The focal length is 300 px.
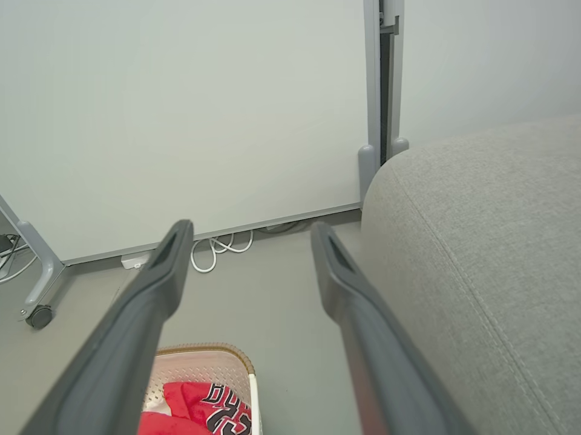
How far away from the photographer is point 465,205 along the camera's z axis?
1.078ft

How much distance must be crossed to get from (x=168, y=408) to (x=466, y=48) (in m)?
0.883

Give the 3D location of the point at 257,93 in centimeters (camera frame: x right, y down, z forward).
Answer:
(-7.2, -26.8, 63.1)

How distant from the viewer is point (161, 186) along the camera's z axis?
728 mm

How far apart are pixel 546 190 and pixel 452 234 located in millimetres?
98

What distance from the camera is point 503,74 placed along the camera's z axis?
0.673 metres

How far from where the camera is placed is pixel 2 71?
0.527 metres

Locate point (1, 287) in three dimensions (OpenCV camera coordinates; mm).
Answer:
(-1002, 246, 890)

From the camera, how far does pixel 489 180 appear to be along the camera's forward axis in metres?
0.345

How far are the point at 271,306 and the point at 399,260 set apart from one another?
1.326ft

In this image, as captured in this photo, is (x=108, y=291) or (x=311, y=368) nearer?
(x=311, y=368)

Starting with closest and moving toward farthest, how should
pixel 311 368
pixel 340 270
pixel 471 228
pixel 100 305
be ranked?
pixel 340 270
pixel 471 228
pixel 311 368
pixel 100 305

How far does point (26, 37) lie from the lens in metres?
0.503

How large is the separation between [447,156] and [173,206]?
2.067 feet

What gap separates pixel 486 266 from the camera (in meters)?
0.268

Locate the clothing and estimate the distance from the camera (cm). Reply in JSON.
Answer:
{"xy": [196, 408], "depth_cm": 43.9}

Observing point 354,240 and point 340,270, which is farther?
point 354,240

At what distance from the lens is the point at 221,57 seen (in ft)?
1.907
